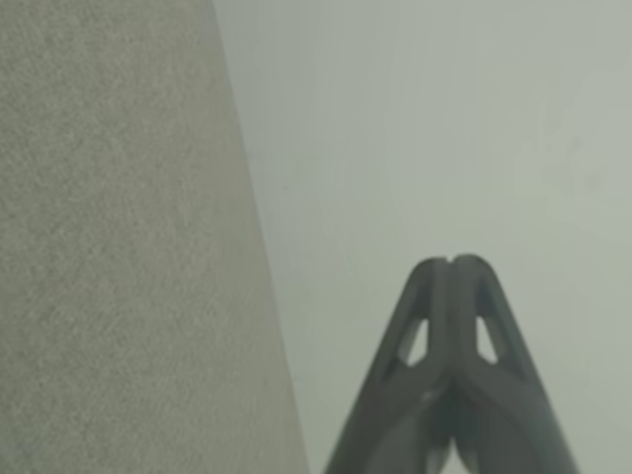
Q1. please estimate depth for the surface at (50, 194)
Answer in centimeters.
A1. 23.0 centimeters

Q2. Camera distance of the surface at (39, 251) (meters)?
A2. 0.226 meters

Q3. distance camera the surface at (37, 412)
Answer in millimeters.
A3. 227 millimeters

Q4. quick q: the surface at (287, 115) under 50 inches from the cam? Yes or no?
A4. Yes

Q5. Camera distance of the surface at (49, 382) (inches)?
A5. 9.1 inches

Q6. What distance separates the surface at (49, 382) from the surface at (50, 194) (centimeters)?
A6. 5.9 centimeters

